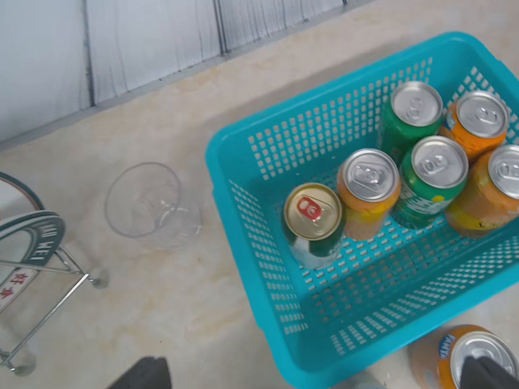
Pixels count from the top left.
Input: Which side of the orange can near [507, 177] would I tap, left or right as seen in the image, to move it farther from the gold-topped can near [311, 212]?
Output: left
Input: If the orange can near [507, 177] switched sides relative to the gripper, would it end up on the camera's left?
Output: yes
